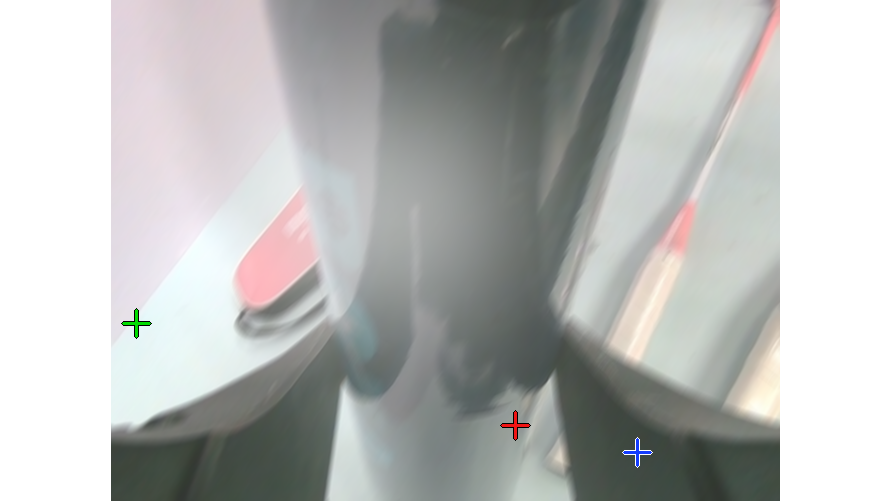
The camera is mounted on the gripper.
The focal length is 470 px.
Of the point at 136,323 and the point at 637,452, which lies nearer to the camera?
point at 637,452

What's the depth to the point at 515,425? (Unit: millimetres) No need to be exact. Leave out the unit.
134

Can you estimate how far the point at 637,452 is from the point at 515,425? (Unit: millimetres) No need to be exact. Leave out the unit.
60

